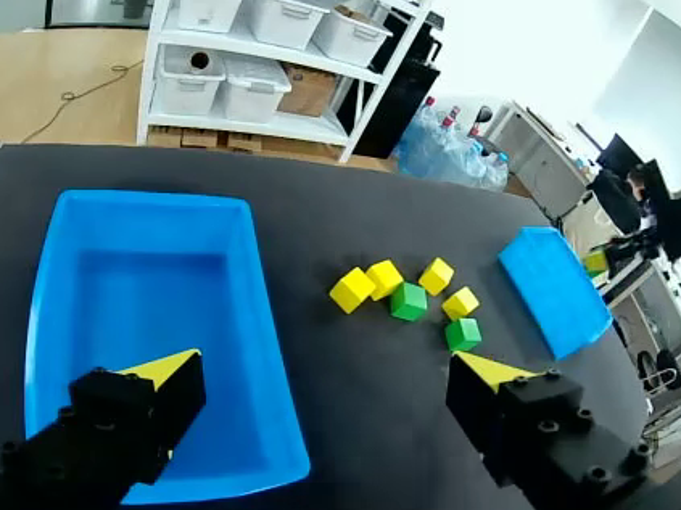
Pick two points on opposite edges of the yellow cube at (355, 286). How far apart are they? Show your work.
Physical size ≈ 4.1 cm
Opposite edges: (338, 304), (366, 276)
Size in the image = √((366 - 338)² + (304 - 276)²) = 40 px
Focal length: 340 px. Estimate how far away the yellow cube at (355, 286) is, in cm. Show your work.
Depth = focal length · physical size / size in the image = 340 · 4.1 / 40 = 34.8 cm
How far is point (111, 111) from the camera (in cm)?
140.2
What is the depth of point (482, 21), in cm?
178.8
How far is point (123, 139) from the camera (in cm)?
132.3
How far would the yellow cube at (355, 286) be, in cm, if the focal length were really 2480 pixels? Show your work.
Depth = focal length · physical size / size in the image = 2480 · 4.1 / 40 = 254.2 cm
